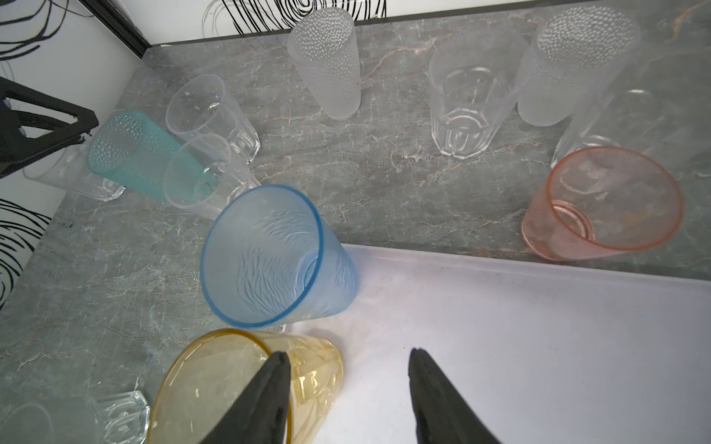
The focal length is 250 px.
> In this picture, how far from the camera is the point at (67, 233)?
(A) 86.6 cm (B) 42.2 cm
B
> From where this photo was taken, how far away is the point at (519, 211)?
(A) 25.5 cm (B) 12.2 cm
A
> Which object lies further away from the lens, the point at (235, 256) or the point at (403, 45)?
(A) the point at (403, 45) (B) the point at (235, 256)
A
> How do the point at (255, 137) and the point at (425, 343) compare, which is closer to the camera?
(A) the point at (255, 137) (B) the point at (425, 343)
B
> Quick one: depth of the point at (274, 104)?
(A) 39.5 cm (B) 105.0 cm (C) 64.4 cm (D) 171.2 cm
A
> Can you measure the point at (403, 45) to the point at (519, 211)?
(A) 27.4 cm (B) 128.9 cm (C) 279.8 cm (D) 59.4 cm
A
> Give an estimate of the distance between the point at (255, 137) and the point at (274, 104).
(A) 11.3 cm (B) 3.8 cm (C) 6.6 cm
C
